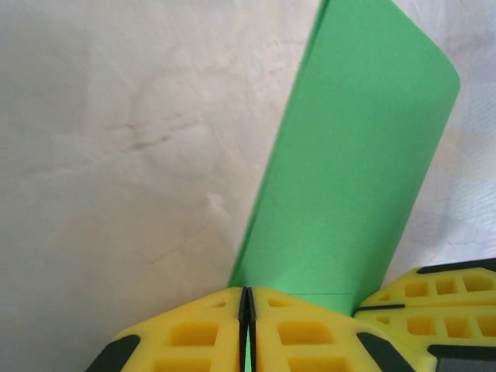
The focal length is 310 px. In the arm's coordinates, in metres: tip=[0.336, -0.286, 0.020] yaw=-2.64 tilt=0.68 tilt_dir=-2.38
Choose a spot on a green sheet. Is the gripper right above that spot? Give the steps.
Green sheet: pixel (376, 88)
Where the gripper would land: (242, 298)
Gap right in the picture ≈ 0.058 m
Gap up in the picture ≈ 0.062 m
Picture right, in the arm's axes = (cos(yaw), sin(yaw)) = (cos(-2.64), sin(-2.64)) = (-0.877, -0.481)
Picture up, in the arm's axes = (-sin(yaw), cos(yaw)) = (0.481, -0.877)
Move = gap right · picture right + gap up · picture up = 0.058 · (-0.877, -0.481) + 0.062 · (0.481, -0.877) = (-0.021, -0.082) m
New position = tip + move = (0.336, -0.286) + (-0.021, -0.082) = (0.315, -0.368) m
Distance to move = √((-0.021)² + (-0.082)²) = 0.085 m
Lined up (within 0.02 m)? 0.085 ≥ 0.02, so no
